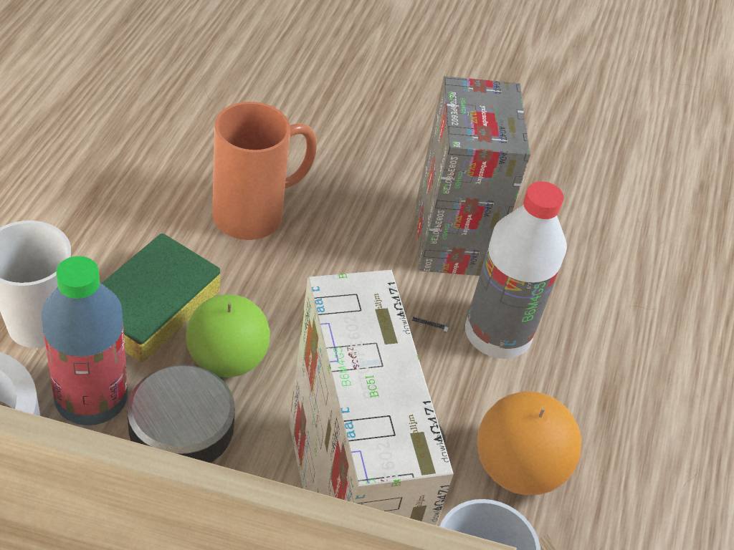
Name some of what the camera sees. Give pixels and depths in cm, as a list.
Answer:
- bolt (432,324): 101.7 cm
- cup (26,263): 94.7 cm

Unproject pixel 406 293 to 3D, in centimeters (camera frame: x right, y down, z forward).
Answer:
(3.6, 1.8, 104.4)

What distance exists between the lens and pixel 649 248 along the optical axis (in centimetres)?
112.2

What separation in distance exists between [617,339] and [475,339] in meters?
0.139

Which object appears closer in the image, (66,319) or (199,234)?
(66,319)

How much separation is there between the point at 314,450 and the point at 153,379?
162 mm

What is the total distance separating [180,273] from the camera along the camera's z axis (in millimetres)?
986

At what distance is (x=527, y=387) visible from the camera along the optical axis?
98.9 centimetres

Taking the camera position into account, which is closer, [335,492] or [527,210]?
[335,492]

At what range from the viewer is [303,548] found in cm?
48.9

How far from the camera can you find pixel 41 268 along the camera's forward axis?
3.126 ft

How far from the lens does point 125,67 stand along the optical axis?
3.959ft

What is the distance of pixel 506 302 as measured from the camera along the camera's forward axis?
3.120 feet

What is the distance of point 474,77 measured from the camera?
49.97 inches

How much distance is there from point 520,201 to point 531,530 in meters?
0.456

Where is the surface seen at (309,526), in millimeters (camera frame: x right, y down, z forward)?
(-24, 106, 473)

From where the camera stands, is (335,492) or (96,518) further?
(335,492)

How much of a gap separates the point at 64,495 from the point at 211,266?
0.501 m
